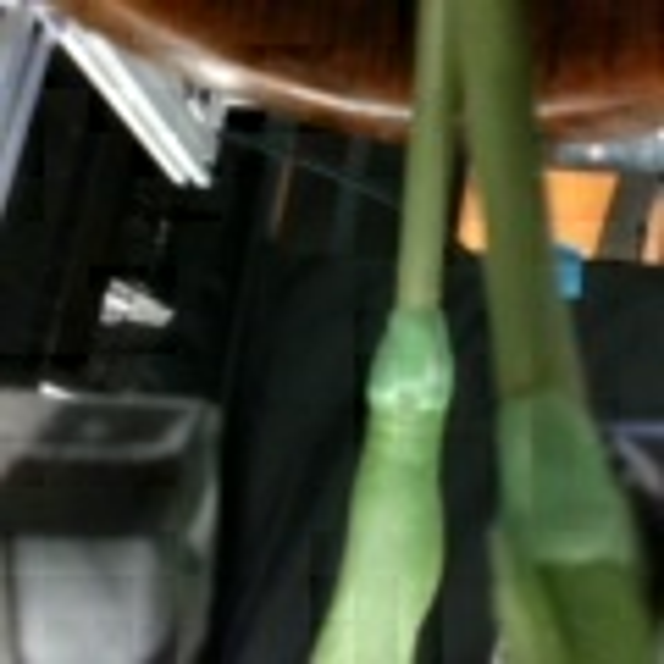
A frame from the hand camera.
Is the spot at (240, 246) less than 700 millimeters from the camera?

No.

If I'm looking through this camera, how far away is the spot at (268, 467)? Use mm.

1074 millimeters.

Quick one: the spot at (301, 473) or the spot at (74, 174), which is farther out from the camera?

The spot at (301, 473).

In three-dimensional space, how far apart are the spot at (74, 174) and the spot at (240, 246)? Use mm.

398 millimeters.

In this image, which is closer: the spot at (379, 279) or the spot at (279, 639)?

The spot at (279, 639).

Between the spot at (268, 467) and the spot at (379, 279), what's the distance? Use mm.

297 millimeters.

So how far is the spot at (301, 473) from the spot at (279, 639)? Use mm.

199 millimeters.

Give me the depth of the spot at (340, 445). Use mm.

1062 millimeters.

